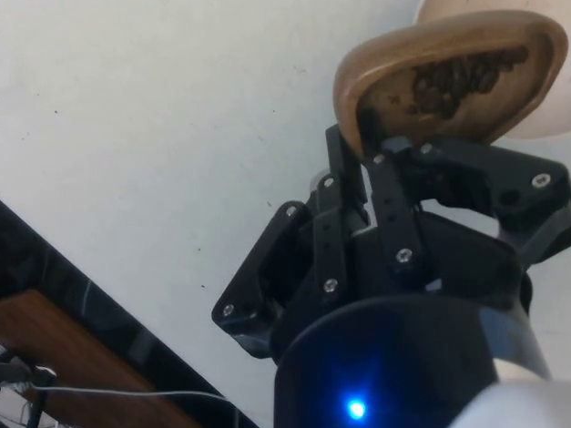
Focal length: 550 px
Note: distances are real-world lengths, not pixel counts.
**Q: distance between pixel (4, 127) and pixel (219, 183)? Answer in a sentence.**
The vector from pixel (4, 127) to pixel (219, 183) has a length of 21.5cm.

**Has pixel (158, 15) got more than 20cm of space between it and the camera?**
Yes.

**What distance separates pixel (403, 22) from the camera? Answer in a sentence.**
The depth of pixel (403, 22) is 34.8cm.

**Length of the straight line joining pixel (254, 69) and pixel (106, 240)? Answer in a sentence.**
A straight line from pixel (254, 69) to pixel (106, 240) would be 29.8cm long.

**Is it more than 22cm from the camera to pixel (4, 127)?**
Yes.

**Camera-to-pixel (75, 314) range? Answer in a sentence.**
In this image, the depth of pixel (75, 314) is roughly 84.6cm.

